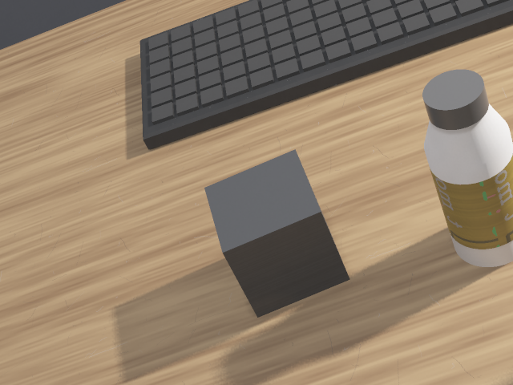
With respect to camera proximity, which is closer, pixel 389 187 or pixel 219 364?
pixel 219 364

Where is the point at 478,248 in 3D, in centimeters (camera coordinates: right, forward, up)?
(11.8, 53.3, -3.0)

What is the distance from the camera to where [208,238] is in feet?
2.080

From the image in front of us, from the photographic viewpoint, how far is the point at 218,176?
674 mm

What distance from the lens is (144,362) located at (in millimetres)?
578

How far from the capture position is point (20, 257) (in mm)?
684

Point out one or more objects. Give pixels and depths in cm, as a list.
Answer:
- bottle (470,167): 49.1 cm

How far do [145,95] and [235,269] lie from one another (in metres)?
0.243

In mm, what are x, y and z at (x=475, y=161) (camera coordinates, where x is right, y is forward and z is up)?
(107, 490, 15)

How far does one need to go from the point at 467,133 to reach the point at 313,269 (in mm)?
124

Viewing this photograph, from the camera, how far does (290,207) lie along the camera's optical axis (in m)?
0.543

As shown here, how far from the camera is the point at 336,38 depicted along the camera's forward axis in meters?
0.711

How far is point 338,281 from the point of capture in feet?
1.865

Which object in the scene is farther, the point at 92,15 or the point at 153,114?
the point at 92,15

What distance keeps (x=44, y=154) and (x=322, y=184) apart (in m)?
0.243

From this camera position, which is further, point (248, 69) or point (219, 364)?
point (248, 69)

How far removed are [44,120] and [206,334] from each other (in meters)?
0.296

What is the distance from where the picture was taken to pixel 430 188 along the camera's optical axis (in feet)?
1.966
